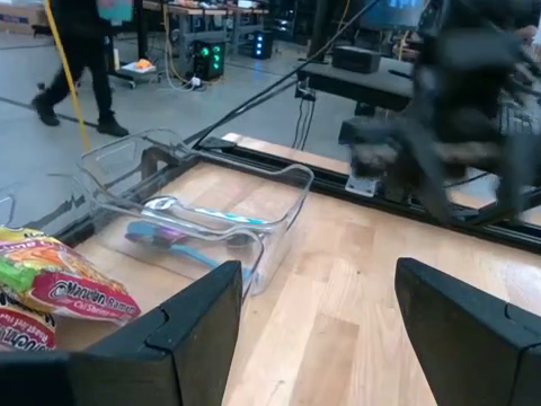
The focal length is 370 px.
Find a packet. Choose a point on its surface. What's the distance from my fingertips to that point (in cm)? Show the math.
Where the fingertips would meet: at (316, 270), depth ≈ 11.0 cm
Packet: at (43, 272), depth ≈ 25.9 cm
Forward = object depth − fingertip depth = 25.9 − 11.0 = 14.9 cm
Right of the fingertips ≈ -18.1 cm
Down from the fingertips ≈ 2.8 cm
Total distance = √(forward² + right² + down²) = √(14.9² + (-18.1)² + 2.8²) = 23.6 cm
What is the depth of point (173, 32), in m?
4.255
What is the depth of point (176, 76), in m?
4.353
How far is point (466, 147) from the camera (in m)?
0.302
